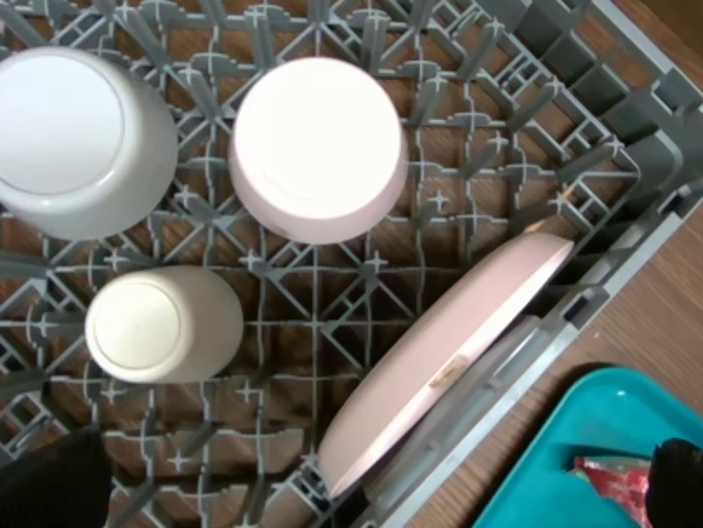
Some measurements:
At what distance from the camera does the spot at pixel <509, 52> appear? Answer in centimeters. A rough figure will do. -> 43 cm, roughly.
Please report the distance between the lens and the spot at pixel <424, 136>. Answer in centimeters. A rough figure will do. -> Somewhere near 43 cm.
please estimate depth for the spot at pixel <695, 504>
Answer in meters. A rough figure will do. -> Looks like 0.08 m.
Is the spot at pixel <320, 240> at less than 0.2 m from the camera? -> no
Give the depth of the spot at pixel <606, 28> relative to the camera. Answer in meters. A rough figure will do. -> Approximately 0.35 m.
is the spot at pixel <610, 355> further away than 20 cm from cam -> yes
